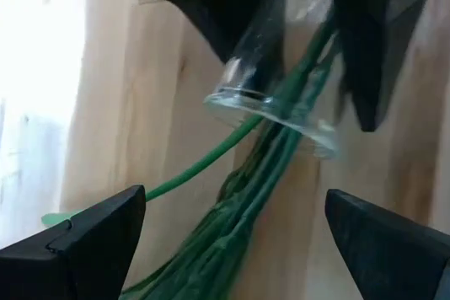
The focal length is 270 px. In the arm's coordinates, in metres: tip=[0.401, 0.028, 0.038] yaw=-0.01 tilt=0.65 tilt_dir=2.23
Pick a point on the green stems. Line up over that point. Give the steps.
Green stems: pixel (267, 182)
Going straight down, the gripper lands at: (239, 201)
Error right in the image ≈ 0.014 m
Error up in the image ≈ 0.007 m
Image right, in the arm's axes = (cos(yaw), sin(yaw)) = (cos(-0.01), sin(-0.01)) = (1.000, -0.010)
Image up, in the arm's axes = (-sin(yaw), cos(yaw)) = (0.010, 1.000)
Move = error right * image right + error up * image up = 0.014 * (1.000, -0.010) + 0.007 * (0.010, 1.000) = (0.014, 0.007) m
Goal = tip + move = (0.401, 0.028) + (0.014, 0.007) = (0.415, 0.035) m
Length of the move = sqrt(0.014^2 + 0.007^2) = 0.016 m
Lined up before moving (within 0.02 m)? 0.016 < 0.02, so yes
